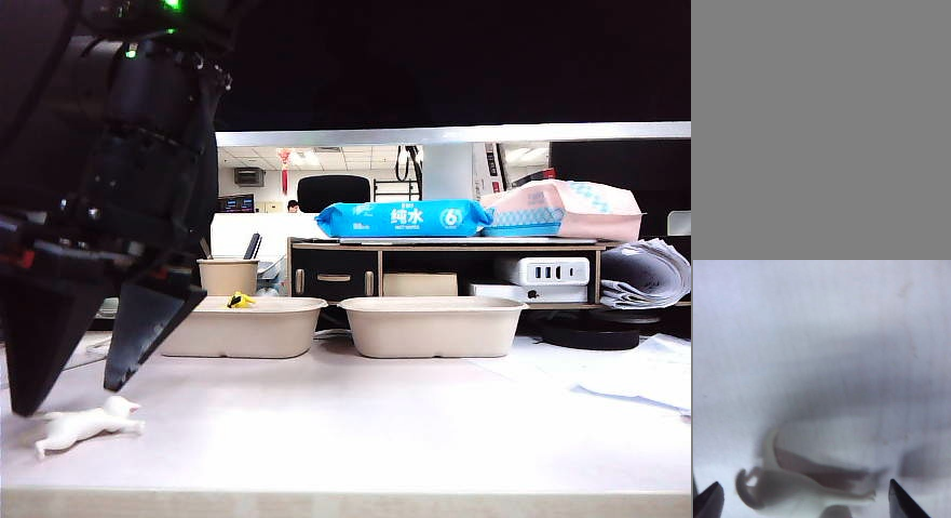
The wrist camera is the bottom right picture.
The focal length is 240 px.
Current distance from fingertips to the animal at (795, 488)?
0.5 inches
